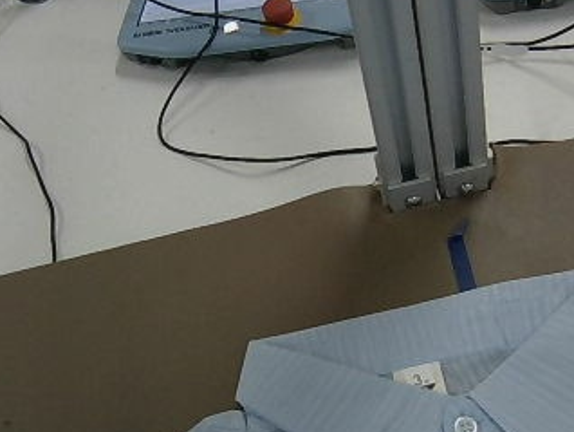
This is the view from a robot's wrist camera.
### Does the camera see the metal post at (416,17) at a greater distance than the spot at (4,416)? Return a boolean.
False

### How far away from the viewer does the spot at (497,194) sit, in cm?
About 50.6 cm

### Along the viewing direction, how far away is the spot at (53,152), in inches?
About 31.6 in

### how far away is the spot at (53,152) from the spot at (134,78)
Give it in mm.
About 113 mm

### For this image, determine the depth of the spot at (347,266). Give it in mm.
About 500 mm

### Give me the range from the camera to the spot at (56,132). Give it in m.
About 0.821 m

